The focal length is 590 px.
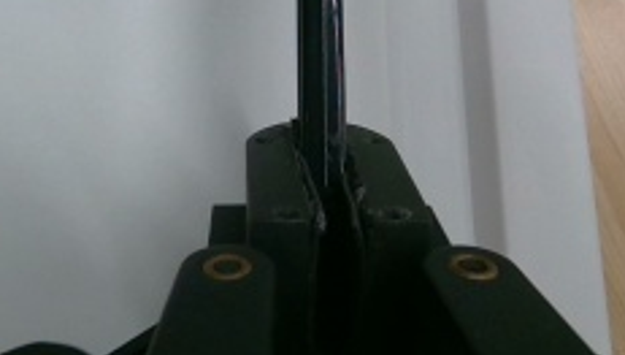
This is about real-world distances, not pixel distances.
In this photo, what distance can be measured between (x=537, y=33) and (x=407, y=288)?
162mm

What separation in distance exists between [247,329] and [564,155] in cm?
18.1

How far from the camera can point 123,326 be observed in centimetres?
15.7

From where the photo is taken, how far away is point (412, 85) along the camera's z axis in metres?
0.195

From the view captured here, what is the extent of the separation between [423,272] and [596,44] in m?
0.184

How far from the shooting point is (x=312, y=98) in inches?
3.98

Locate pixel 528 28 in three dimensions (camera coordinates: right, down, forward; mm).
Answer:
(77, -53, 214)

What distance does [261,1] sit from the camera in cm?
17.8

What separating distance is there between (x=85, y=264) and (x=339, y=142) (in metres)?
0.090

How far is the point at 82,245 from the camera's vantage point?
15.5 centimetres

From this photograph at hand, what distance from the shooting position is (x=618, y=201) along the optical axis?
222 mm

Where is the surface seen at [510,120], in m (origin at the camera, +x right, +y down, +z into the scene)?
(0.068, -0.020, 0.208)

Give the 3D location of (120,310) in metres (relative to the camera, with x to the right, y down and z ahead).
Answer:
(-0.052, 0.036, 0.157)

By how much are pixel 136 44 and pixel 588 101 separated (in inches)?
6.36

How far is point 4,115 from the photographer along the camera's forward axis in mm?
149

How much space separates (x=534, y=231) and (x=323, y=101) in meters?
0.134

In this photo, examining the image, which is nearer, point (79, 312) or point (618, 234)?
point (79, 312)

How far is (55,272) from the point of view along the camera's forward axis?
152mm

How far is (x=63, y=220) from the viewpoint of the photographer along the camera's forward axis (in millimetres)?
153

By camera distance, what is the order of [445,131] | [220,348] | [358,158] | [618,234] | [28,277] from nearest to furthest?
[220,348] < [358,158] < [28,277] < [445,131] < [618,234]

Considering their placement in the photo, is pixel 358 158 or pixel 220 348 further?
pixel 358 158

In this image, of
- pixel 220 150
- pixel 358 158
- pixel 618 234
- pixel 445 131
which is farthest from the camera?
pixel 618 234

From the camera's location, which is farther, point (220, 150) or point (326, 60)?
point (220, 150)
